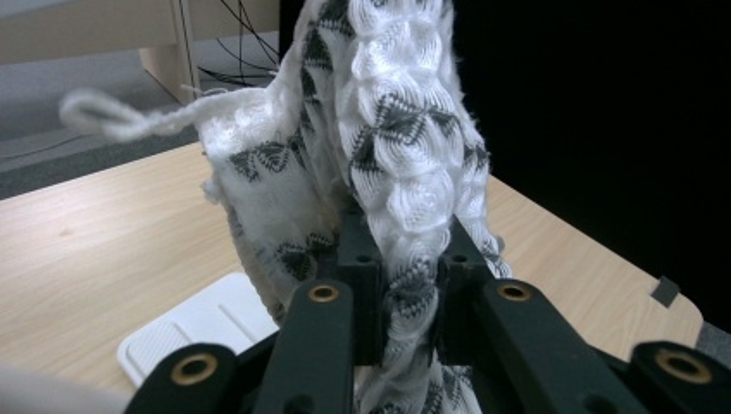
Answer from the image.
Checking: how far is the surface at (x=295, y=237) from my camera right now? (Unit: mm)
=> 113 mm.
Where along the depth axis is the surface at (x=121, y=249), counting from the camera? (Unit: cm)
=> 38 cm.
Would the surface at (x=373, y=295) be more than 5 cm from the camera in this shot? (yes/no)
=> Yes.
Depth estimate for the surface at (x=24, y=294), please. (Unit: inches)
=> 13 in.
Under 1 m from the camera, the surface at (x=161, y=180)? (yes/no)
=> Yes.
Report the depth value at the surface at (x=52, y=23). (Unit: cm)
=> 122 cm.
